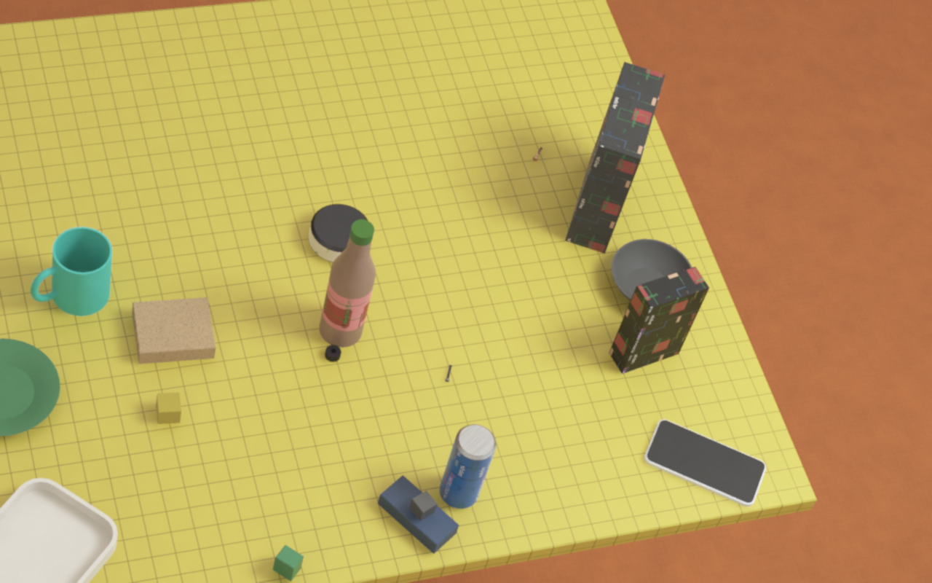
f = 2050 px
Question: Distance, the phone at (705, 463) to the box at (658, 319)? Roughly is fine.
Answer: That's roughly 21 cm.

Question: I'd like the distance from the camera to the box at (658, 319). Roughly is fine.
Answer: It's 278 cm away.

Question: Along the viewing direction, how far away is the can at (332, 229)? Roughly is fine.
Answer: It's roughly 288 cm from the lens.

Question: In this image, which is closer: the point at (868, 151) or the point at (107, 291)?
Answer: The point at (107, 291) is nearer.

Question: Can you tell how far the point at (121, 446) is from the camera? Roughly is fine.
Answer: The depth is 266 cm.

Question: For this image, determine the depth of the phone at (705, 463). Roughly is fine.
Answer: It's roughly 279 cm from the lens.

